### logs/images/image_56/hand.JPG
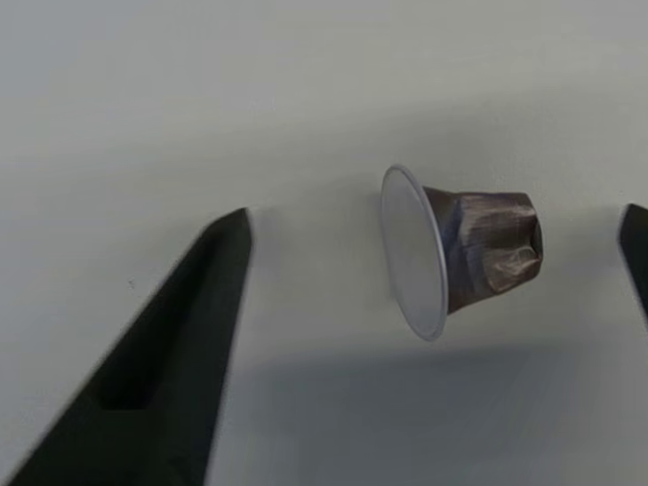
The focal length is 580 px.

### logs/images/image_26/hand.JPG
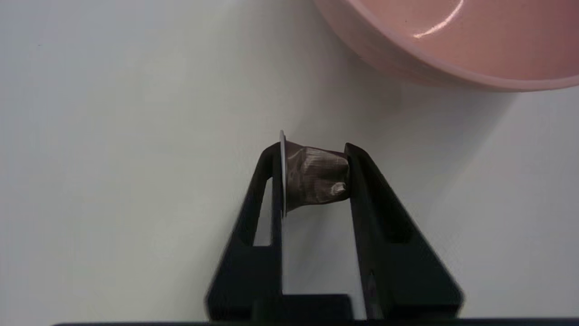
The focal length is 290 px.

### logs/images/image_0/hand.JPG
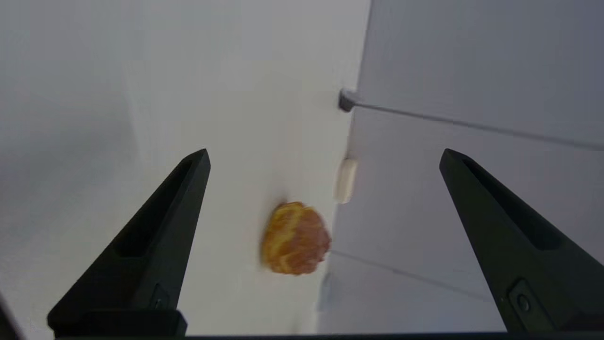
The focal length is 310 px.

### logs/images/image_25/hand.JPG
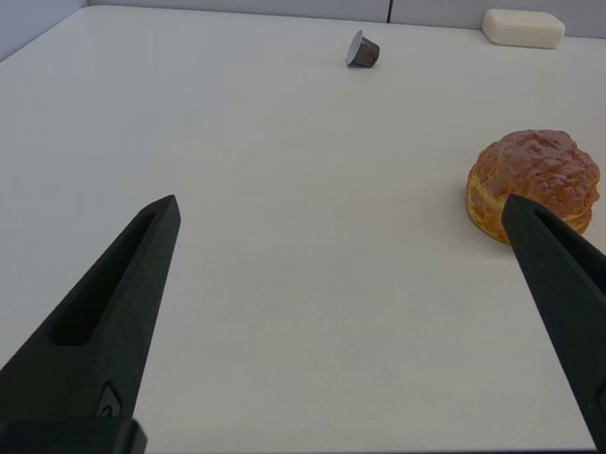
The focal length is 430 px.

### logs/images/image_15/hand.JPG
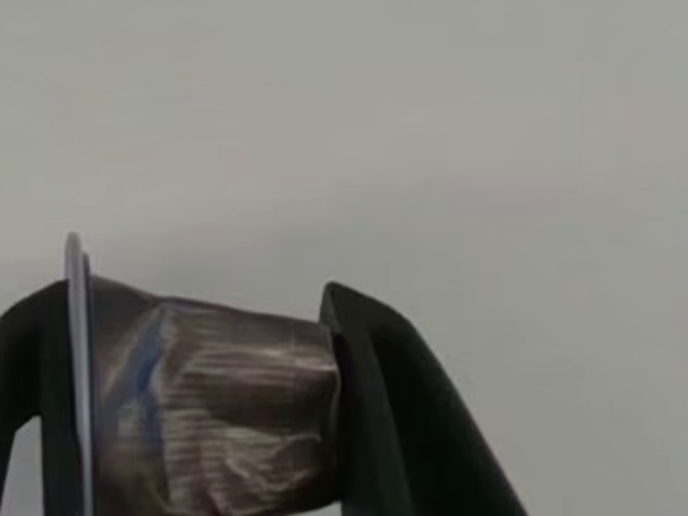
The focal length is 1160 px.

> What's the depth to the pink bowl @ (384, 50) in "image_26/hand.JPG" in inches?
4
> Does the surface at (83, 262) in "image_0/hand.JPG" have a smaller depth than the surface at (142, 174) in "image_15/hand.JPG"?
yes
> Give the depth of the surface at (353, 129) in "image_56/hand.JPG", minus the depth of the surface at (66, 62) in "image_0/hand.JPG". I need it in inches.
2
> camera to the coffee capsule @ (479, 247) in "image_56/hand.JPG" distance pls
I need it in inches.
4
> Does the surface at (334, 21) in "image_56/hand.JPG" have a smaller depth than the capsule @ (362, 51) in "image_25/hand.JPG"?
yes
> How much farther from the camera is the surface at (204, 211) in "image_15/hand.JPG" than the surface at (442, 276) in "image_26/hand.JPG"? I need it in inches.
4
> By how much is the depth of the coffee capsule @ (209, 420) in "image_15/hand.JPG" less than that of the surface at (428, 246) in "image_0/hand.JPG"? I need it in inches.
23
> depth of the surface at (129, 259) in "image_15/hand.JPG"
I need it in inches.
7
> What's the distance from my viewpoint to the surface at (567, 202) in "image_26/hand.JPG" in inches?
6
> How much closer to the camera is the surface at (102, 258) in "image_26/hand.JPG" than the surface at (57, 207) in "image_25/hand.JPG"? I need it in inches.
5
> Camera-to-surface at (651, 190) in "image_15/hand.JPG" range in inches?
8
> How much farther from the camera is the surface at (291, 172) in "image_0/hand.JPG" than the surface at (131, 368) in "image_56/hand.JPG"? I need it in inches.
9
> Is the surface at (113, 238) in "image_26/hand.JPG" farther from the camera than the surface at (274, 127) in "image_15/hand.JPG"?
no
